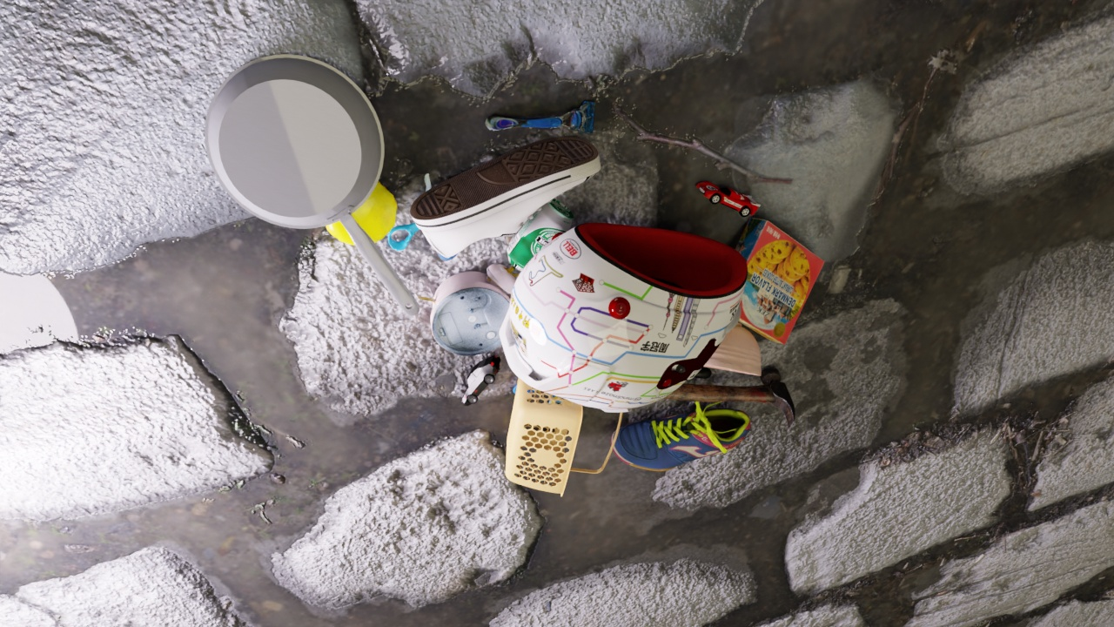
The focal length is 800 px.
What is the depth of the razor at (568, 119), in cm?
99.9
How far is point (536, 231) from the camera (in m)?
1.050
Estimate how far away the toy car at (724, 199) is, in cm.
111.8
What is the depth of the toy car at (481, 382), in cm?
121.1
